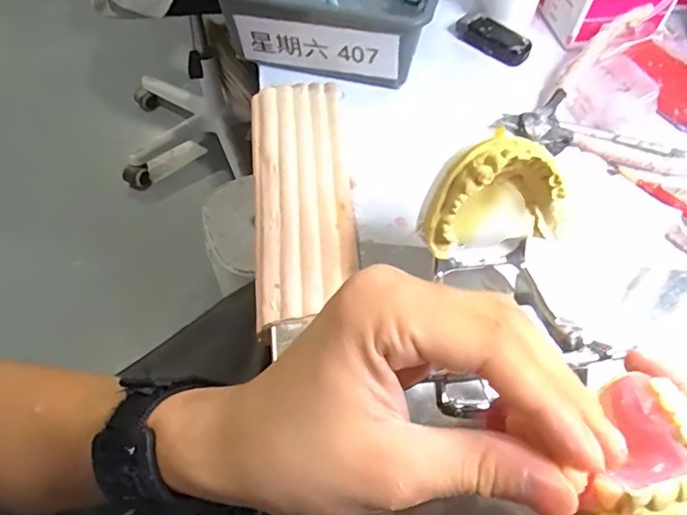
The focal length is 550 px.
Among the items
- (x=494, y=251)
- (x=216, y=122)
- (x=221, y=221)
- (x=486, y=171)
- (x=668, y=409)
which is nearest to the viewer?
(x=668, y=409)

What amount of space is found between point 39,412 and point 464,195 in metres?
0.212

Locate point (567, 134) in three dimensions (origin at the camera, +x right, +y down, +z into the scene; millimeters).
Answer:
(154, -85, 376)

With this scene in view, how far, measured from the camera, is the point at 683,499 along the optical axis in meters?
0.157

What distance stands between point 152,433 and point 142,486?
19 mm

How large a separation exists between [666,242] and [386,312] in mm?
251

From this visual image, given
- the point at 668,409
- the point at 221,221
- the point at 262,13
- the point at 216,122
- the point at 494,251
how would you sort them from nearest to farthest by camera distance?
the point at 668,409 < the point at 494,251 < the point at 262,13 < the point at 221,221 < the point at 216,122

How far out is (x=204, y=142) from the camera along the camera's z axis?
147.9 cm

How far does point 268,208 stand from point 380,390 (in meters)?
0.199

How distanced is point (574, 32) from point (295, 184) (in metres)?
0.254

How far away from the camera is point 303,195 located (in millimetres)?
345

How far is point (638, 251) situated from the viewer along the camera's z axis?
0.328 metres

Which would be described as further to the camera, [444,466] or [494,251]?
[494,251]

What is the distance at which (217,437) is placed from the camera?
0.187 meters

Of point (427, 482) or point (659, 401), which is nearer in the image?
point (427, 482)

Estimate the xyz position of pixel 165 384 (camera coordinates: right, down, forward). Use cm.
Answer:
(-7.2, 5.1, 21.9)

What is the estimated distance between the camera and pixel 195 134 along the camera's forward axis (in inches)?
55.58

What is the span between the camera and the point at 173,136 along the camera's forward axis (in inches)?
53.79

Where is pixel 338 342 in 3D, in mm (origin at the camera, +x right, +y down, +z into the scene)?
(-1, 26, 166)

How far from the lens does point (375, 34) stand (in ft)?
1.198

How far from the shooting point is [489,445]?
16.8 cm

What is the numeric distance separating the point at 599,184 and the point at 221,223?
838mm

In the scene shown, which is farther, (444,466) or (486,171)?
(486,171)
